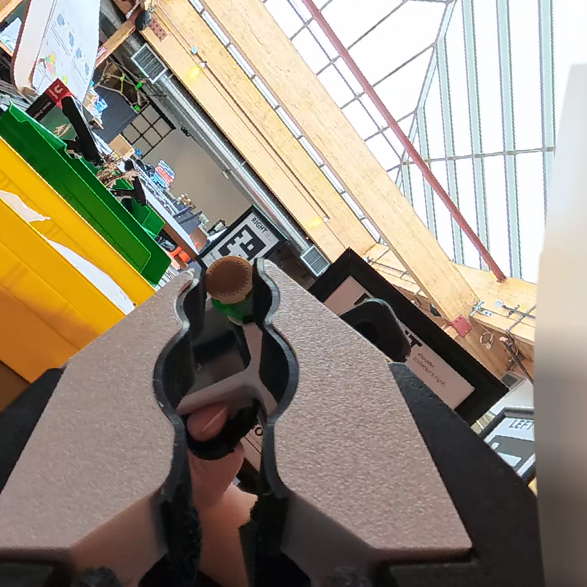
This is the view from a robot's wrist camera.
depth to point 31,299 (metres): 0.357
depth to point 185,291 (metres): 0.117
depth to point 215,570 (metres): 0.341
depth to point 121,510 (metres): 0.064
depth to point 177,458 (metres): 0.073
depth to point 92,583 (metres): 0.055
